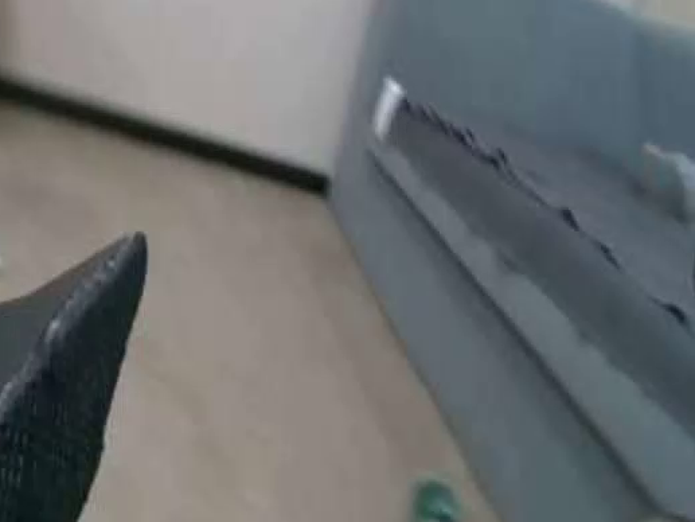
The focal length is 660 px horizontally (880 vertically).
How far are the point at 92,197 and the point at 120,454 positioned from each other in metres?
0.56

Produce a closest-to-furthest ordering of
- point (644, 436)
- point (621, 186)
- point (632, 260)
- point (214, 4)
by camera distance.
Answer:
point (644, 436)
point (632, 260)
point (621, 186)
point (214, 4)

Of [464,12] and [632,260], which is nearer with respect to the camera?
[632,260]

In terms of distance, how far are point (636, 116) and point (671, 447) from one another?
3.471 feet

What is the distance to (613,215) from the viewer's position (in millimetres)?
906

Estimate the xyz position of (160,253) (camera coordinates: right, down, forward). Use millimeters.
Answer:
(-302, -8, 1066)

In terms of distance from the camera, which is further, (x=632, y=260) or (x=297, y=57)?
(x=297, y=57)

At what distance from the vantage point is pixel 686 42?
4.618 feet

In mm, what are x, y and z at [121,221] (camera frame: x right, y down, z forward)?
(-378, -49, 1101)

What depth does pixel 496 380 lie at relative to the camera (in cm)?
84.3

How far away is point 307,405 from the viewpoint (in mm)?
880

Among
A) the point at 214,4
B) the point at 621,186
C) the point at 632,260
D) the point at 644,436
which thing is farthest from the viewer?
the point at 214,4

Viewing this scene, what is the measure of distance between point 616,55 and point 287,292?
93.6 cm

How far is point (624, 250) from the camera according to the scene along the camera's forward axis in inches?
29.38

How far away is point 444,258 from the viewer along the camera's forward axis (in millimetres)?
1004

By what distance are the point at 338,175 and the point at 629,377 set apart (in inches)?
37.69

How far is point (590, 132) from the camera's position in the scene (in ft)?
5.21

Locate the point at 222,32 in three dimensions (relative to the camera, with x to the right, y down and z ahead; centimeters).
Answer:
(-27.0, -36.9, 142.1)

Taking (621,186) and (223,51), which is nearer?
(621,186)

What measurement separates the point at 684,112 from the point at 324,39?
78.1cm

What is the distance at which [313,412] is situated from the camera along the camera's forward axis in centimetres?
87.4

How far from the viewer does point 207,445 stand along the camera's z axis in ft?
2.40

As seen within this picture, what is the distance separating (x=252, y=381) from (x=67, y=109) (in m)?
0.76
